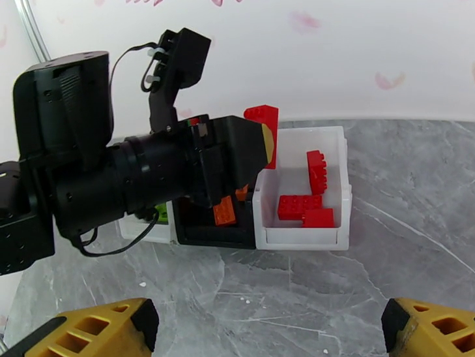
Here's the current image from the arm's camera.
Q: How much farther forward along the tool axis is the red lego at column 292, row 207 than the fingertips? No need to be exact.
A: roughly 28 centimeters
Q: Side offset from my fingertips to the red lego at column 292, row 207? No need to be exact.
A: right by 3 centimeters
